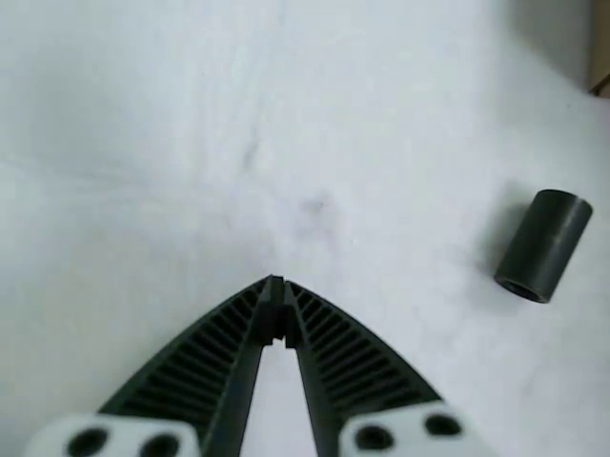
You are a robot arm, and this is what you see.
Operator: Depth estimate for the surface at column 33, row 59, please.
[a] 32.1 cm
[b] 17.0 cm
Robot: b
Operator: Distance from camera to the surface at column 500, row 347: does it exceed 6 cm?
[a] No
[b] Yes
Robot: b
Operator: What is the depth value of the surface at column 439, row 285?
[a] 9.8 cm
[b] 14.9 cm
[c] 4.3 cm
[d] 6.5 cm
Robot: b
